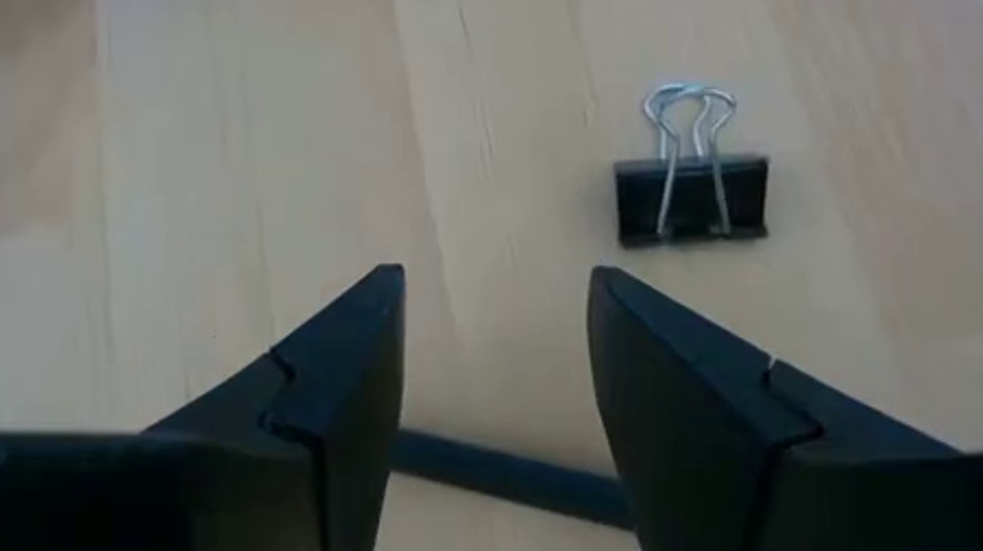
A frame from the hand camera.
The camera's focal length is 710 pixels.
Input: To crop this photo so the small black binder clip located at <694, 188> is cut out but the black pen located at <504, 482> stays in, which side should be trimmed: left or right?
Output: right
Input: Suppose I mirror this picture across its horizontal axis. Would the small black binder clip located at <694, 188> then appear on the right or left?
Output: right
